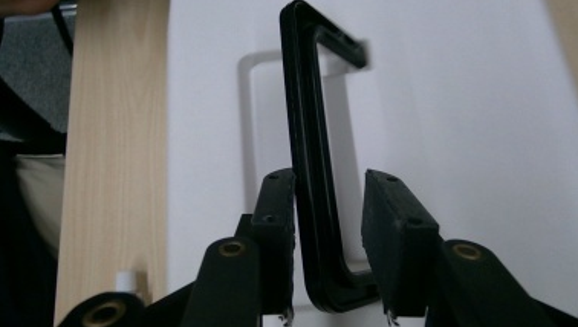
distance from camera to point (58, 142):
48.6 cm
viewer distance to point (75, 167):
30.1 cm
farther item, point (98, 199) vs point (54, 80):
Point (54, 80)
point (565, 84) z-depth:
28.6 cm
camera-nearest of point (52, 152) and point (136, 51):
Point (136, 51)
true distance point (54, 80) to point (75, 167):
101.9 cm
